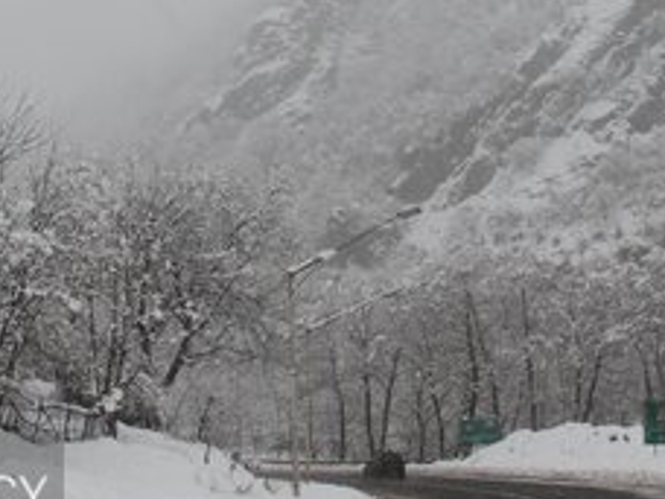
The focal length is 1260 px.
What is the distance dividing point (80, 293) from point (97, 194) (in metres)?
8.26

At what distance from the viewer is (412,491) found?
139 ft

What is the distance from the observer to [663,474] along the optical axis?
4858 centimetres

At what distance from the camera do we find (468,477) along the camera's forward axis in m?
55.6

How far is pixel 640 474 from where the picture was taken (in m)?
50.1

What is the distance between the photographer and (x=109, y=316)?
43676mm

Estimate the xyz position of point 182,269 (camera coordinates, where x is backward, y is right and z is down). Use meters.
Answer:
(-43.65, -5.21, 0.68)

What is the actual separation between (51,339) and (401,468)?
74.7 feet

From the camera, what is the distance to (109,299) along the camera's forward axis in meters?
42.6

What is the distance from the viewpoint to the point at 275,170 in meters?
58.7

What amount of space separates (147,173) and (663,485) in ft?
77.3

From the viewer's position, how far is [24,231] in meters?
26.2

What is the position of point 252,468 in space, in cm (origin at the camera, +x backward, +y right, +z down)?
(-3757, -237, 639)

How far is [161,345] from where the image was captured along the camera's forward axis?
47133 mm

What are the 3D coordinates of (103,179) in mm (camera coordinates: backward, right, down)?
(-44797, -8183, -2516)
